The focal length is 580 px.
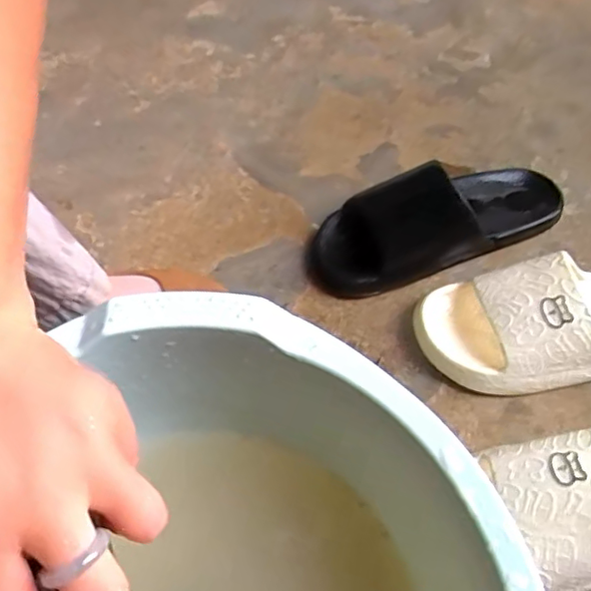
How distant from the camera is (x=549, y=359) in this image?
0.459m

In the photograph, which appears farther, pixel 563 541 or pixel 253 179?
pixel 253 179

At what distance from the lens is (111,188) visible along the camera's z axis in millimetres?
618

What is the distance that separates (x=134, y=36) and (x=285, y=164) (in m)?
0.330

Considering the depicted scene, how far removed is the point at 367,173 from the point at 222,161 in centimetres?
16.3

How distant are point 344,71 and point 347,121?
109mm

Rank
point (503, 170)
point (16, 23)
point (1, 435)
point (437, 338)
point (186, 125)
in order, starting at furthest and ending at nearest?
point (186, 125)
point (503, 170)
point (437, 338)
point (16, 23)
point (1, 435)

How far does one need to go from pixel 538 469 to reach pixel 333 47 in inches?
23.17

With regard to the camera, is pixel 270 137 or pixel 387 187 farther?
pixel 270 137

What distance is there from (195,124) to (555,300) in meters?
0.450

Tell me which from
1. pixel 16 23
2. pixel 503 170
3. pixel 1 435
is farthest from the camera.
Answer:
pixel 503 170

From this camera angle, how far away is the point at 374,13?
84.9 centimetres

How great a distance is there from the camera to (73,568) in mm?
201

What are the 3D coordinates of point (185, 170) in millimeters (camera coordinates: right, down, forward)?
(-122, -138, 640)

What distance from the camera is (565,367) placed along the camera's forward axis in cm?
46.6

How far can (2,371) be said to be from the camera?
216 millimetres

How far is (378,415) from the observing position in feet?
1.081

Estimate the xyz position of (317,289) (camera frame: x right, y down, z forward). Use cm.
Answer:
(2.1, -0.6, 53.9)

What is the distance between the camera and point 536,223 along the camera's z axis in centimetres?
57.0

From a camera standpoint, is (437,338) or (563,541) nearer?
(563,541)

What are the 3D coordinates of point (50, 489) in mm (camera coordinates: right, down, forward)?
(-87, 69, 205)

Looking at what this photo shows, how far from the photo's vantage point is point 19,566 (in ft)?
0.670

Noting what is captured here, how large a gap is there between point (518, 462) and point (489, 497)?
12.7 centimetres
